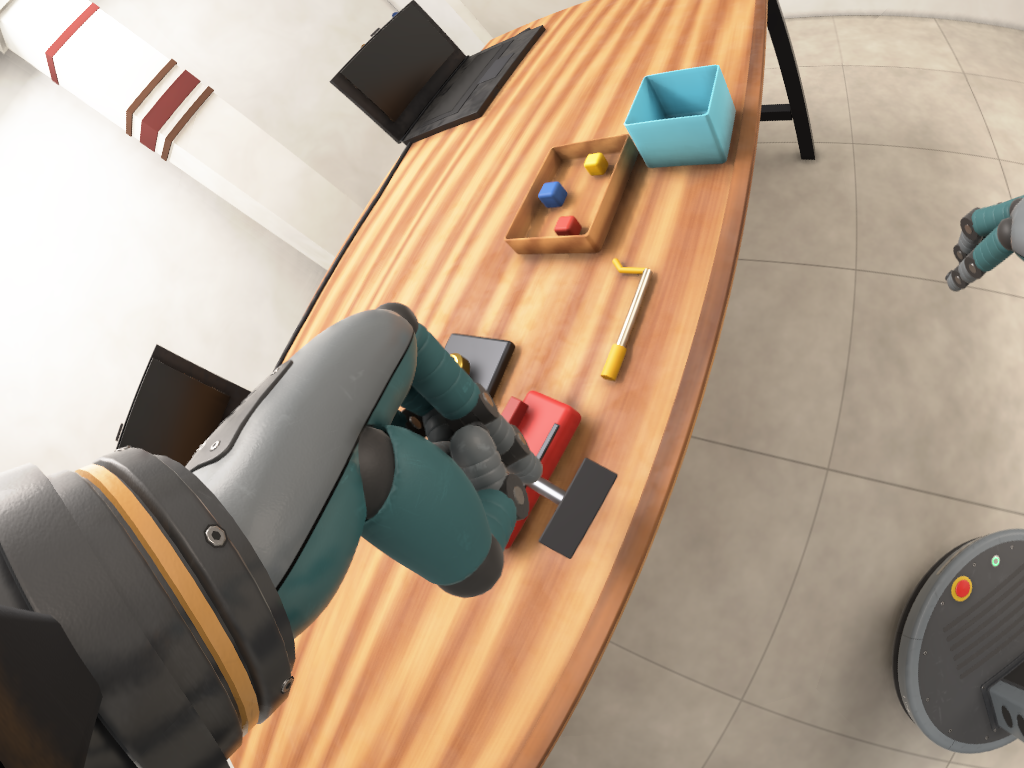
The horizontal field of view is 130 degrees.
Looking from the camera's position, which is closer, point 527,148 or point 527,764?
point 527,764

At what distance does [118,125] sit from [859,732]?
3552 mm

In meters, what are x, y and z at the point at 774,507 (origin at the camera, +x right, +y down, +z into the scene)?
(0.645, 0.303, 0.950)

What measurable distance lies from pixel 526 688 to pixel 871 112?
6.785ft

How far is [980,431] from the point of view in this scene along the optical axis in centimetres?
66.5

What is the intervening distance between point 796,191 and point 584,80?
2.923 ft

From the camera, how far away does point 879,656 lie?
637 millimetres

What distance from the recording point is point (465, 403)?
15.8cm

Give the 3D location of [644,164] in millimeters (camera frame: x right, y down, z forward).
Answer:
(207, -343, 626)

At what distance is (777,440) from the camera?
39.80 inches

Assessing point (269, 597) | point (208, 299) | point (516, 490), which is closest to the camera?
point (269, 597)

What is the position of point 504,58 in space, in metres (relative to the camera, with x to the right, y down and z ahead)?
(-0.023, -1.003, 1.139)

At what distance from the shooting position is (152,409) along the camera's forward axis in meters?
0.90

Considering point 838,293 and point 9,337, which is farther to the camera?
point 9,337

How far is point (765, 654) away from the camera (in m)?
0.81

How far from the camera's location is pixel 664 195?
577mm

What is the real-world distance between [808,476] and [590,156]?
88.8cm

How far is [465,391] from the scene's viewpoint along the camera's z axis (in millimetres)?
157

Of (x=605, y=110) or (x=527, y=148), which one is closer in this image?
(x=605, y=110)

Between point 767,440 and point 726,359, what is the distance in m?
0.27

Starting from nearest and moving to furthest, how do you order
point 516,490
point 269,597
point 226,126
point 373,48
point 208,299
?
point 269,597, point 516,490, point 373,48, point 226,126, point 208,299

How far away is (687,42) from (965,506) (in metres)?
1.22

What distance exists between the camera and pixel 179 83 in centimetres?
135.2
